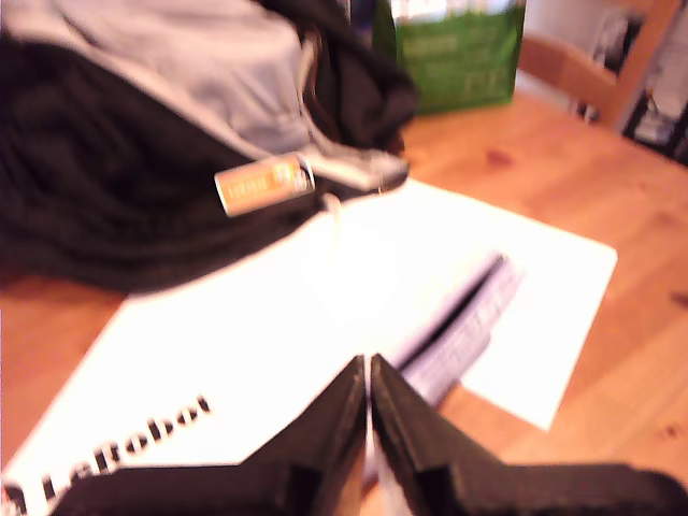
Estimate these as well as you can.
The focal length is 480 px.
As far as I can tell, the spot at pixel (81, 246) is three hundred ninety-seven millimetres from the camera.
The spot at pixel (163, 61) and the spot at pixel (378, 95) are two hundred twenty-five millimetres apart.
Seen from the camera, of the spot at pixel (378, 95) and the spot at pixel (168, 353) the further one is the spot at pixel (378, 95).
Going straight from the spot at pixel (168, 353) to the spot at pixel (81, 246) covers one hundred sixteen millimetres.
Along the camera's viewing axis, the spot at pixel (79, 226) is three hundred ninety-eight millimetres out.
